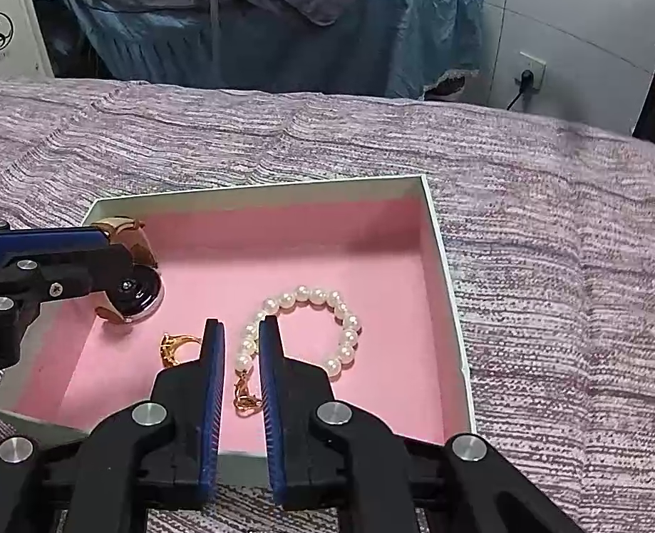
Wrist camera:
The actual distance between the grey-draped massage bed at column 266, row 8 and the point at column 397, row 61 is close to 10 inches.
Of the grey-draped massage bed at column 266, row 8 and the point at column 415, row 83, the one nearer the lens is the grey-draped massage bed at column 266, row 8.
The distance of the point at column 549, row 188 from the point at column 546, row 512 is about 11 inches.
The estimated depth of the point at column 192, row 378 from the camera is 4 inches.
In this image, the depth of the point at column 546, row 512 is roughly 2 inches.
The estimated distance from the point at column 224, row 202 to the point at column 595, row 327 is 9 inches.
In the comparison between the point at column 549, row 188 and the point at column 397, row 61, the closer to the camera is the point at column 549, row 188.
